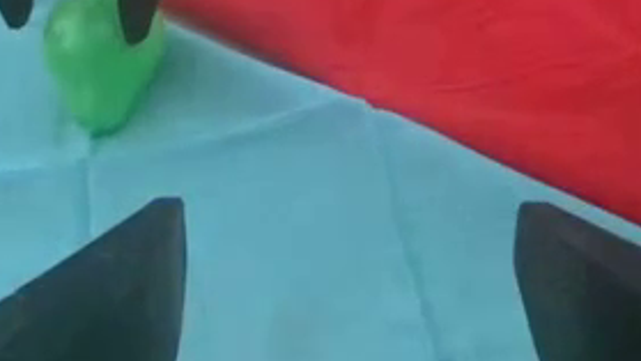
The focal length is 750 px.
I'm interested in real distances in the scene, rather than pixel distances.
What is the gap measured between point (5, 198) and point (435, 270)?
16.9 cm

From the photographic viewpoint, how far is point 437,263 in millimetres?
255

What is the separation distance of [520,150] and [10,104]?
21.8cm

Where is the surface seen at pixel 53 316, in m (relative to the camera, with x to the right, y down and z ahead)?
(-0.025, 0.012, 0.069)

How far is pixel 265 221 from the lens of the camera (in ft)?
0.895

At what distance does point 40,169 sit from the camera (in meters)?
0.299

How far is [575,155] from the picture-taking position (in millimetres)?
276

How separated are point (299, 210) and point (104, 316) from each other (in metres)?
0.204

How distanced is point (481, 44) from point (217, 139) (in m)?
0.118

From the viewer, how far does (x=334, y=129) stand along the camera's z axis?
0.954 feet

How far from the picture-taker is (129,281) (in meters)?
0.077

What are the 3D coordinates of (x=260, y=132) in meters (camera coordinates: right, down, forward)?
(-0.024, -0.020, 0.296)

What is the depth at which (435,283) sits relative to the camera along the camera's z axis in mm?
251

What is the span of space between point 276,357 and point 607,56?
0.593ft

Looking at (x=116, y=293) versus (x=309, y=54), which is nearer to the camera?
(x=116, y=293)

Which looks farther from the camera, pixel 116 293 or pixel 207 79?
pixel 207 79

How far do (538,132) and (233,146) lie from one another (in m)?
0.118

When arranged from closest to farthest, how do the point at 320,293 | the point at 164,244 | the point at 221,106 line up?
the point at 164,244
the point at 320,293
the point at 221,106

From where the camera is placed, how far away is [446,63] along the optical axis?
1.018 ft

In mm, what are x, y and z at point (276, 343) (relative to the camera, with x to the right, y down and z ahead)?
(-14, 52, 244)

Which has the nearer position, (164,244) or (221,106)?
(164,244)

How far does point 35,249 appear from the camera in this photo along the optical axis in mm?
275

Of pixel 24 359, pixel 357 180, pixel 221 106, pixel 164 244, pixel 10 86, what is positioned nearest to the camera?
pixel 24 359
